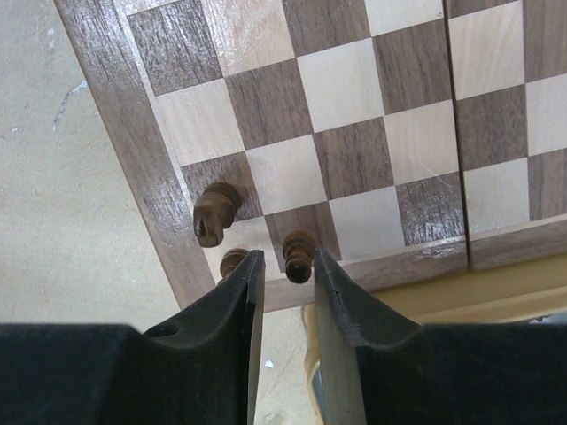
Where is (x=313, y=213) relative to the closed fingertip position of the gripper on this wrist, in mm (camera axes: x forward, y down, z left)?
(25, -17, -11)

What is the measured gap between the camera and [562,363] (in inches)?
1.23

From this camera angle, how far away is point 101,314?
0.752 ft

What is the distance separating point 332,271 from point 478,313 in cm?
8.5

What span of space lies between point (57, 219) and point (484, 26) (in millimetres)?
221

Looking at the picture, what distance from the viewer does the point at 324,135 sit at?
0.532 feet

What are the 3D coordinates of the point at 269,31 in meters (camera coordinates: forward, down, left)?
(0.149, -0.070, 0.005)

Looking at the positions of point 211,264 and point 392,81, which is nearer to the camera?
point 392,81

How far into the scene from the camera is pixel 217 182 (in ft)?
0.562

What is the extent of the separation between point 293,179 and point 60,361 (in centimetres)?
14.1

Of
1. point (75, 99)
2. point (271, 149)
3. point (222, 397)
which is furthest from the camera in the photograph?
point (75, 99)

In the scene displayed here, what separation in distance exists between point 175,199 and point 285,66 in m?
0.075

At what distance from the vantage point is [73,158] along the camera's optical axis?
0.196 meters

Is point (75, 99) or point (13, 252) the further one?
point (13, 252)

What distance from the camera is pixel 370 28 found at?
0.482 ft

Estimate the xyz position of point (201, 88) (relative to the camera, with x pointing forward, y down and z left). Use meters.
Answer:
(0.158, -0.050, 0.033)

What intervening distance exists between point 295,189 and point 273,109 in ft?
0.117

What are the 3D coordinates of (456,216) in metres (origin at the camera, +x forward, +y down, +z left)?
(0.172, 0.002, -0.078)

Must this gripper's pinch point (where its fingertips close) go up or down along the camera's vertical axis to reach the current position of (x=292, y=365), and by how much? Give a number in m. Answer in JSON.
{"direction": "down", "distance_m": 0.077}

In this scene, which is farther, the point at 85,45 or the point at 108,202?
the point at 108,202

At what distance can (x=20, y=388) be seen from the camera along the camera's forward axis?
0.102ft

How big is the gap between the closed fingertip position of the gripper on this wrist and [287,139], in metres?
0.050

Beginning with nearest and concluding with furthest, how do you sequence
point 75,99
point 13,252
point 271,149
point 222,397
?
1. point 222,397
2. point 271,149
3. point 75,99
4. point 13,252

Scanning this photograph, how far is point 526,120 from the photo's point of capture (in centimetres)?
15.6

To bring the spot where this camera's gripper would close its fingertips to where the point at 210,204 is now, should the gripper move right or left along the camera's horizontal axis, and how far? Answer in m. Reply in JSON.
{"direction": "left", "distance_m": 0.029}

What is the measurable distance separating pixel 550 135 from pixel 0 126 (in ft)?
0.833

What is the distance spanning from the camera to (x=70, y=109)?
18.7cm
